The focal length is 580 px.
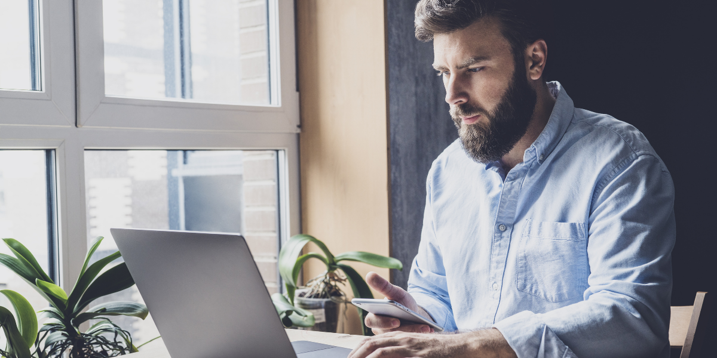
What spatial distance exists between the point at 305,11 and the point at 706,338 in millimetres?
1815

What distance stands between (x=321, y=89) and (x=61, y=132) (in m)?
0.99

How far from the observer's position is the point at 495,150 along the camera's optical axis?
4.56 feet

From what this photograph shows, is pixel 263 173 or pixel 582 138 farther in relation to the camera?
pixel 263 173

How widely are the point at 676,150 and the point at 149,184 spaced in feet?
5.48

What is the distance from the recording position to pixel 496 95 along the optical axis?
53.6 inches

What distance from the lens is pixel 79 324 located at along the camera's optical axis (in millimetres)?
1476

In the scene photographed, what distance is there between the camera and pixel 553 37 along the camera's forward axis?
1.46 m

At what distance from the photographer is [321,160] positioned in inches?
92.7

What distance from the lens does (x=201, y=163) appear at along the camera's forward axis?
2113 mm

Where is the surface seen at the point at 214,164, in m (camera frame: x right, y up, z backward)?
(-0.53, 0.05, -2.16)

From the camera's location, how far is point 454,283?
1433 mm

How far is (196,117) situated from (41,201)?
576 mm

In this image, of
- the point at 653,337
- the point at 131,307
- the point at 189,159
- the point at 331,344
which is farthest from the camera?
the point at 189,159

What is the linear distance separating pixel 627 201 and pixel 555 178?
192 millimetres

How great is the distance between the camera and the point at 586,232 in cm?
119

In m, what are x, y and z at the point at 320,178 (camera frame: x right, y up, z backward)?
(-0.15, 0.00, -2.36)

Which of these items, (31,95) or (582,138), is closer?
(582,138)

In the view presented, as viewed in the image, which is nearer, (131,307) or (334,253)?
(131,307)

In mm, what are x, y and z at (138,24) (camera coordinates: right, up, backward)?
(-724, 511, -1917)

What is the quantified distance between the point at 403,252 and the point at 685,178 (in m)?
0.96

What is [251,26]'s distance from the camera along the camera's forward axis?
2279mm

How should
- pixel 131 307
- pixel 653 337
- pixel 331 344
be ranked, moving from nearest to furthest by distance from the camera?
1. pixel 653 337
2. pixel 331 344
3. pixel 131 307
